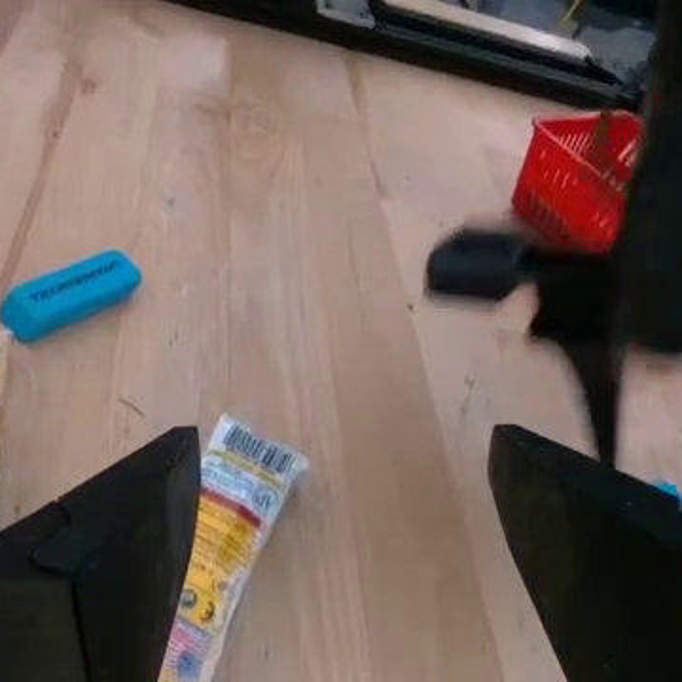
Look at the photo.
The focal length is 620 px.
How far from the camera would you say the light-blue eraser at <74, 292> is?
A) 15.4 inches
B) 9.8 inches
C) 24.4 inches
B
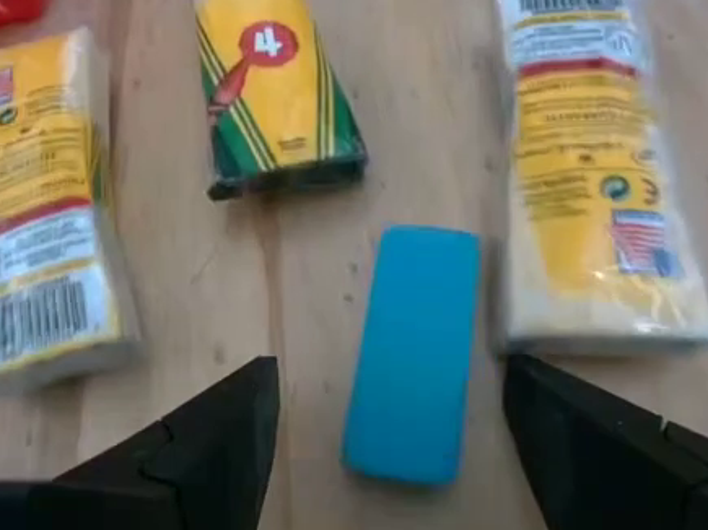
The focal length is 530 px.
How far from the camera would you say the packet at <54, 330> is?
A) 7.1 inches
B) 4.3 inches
B
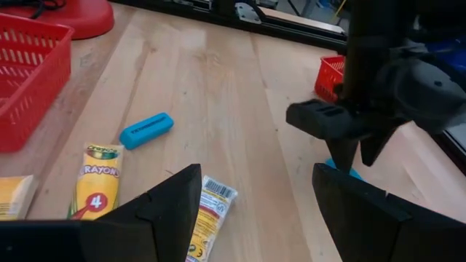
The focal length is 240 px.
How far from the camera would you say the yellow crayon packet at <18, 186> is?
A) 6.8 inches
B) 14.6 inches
A
